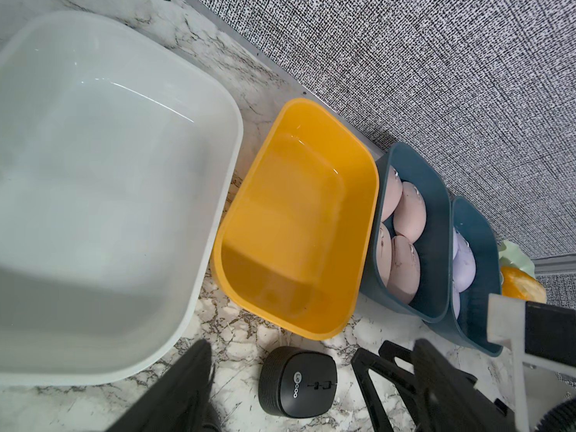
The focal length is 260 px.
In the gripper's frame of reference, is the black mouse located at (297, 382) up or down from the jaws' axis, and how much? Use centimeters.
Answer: For the arm to point straight at the black mouse located at (297, 382), its up/down shift in the end effector's frame is 17.3 cm down.
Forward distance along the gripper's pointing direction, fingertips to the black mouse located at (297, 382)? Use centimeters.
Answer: The remaining forward travel before the fingers are even with the black mouse located at (297, 382) is 9.1 cm.
